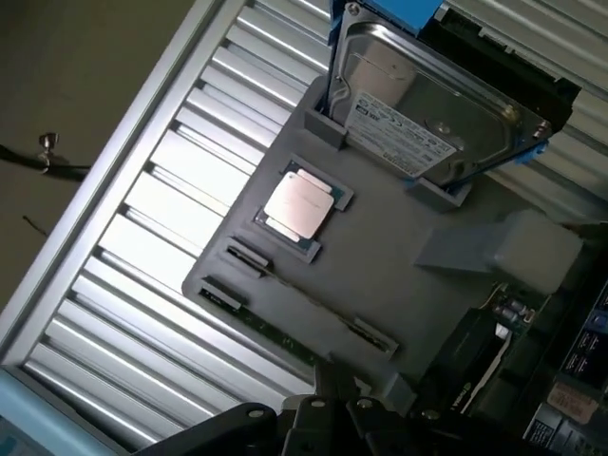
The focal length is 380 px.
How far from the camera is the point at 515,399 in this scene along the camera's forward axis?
28.5 cm

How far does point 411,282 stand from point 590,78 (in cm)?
22.8

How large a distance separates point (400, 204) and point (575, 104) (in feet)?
0.565

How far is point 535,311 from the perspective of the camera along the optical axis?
21.2cm

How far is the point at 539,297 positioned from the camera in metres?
0.214

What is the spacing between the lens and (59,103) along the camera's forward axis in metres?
1.155

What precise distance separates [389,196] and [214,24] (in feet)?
0.665

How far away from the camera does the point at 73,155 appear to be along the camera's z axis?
0.509 metres

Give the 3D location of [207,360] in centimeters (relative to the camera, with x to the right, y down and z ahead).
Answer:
(-7.6, 10.1, 29.4)

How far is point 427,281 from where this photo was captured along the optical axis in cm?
29.0

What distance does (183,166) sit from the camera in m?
0.301

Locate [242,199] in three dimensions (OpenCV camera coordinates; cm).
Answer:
(-4.7, -2.5, 29.4)

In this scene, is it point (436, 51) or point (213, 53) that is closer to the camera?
point (436, 51)

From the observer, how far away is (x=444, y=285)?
0.290 meters

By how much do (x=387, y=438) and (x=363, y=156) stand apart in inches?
9.25

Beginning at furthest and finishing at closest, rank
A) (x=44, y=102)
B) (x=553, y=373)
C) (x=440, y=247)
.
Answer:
(x=44, y=102) > (x=553, y=373) > (x=440, y=247)

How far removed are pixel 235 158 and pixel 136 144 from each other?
82mm

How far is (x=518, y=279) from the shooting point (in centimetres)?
15.6

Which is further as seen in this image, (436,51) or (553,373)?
(553,373)

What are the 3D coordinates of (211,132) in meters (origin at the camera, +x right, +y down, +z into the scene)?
(-0.075, -0.081, 0.304)

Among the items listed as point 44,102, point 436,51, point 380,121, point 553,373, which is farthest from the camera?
point 44,102

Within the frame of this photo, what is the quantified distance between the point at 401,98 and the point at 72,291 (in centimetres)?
28.4
